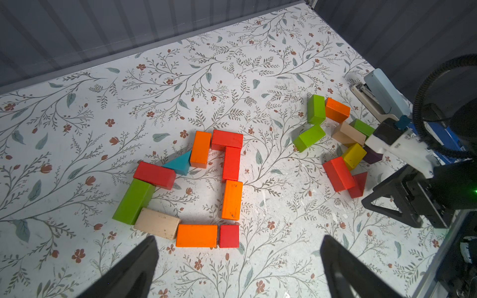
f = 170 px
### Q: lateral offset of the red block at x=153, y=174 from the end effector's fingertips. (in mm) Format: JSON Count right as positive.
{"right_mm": -141}

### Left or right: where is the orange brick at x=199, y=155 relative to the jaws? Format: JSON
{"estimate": "left"}

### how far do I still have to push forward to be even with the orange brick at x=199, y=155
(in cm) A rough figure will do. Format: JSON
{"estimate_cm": 20}

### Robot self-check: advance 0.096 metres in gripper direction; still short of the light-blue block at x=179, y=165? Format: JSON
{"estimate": true}

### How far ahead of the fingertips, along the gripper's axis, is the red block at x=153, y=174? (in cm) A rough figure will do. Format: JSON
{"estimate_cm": 17}

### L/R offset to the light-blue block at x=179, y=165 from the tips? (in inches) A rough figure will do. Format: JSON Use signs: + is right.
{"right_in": -4}

